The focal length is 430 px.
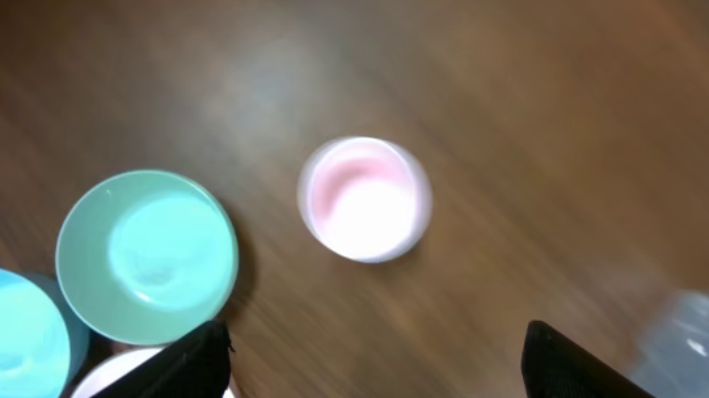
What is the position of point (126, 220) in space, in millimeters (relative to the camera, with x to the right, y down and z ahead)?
(-176, 17, 339)

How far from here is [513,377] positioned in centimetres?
35.3

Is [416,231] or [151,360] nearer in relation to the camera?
[151,360]

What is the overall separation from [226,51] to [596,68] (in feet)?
1.034

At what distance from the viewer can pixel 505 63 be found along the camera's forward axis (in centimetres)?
35.3

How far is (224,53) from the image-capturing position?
1.133 ft

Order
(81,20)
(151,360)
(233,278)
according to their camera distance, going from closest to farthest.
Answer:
(151,360), (233,278), (81,20)

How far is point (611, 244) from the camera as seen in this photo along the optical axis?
0.356m

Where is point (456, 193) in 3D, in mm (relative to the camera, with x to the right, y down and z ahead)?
(86, -5, 351)

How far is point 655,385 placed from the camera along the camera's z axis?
35.7 centimetres

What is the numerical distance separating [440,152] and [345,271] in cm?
12.6

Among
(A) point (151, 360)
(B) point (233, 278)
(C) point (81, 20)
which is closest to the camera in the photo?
(A) point (151, 360)

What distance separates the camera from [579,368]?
69mm

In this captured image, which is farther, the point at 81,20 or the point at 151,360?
the point at 81,20

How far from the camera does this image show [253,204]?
13.61 inches

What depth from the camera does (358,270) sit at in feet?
1.142

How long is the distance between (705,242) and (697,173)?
63mm

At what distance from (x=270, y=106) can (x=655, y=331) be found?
0.383 m

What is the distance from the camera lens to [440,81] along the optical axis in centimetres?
35.1

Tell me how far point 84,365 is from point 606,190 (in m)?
0.448

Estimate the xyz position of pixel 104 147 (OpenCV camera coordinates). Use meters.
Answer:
(-0.195, -0.041, 0.342)

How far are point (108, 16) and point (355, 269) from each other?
28.1 centimetres
